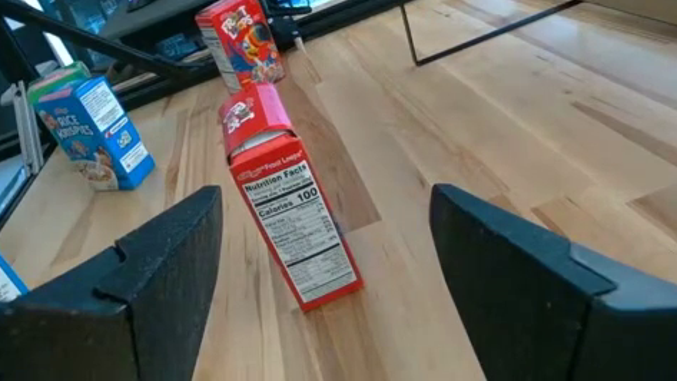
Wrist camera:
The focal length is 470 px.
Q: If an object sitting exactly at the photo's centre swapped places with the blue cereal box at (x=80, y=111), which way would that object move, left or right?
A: left
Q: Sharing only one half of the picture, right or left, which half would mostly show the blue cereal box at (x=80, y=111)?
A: left
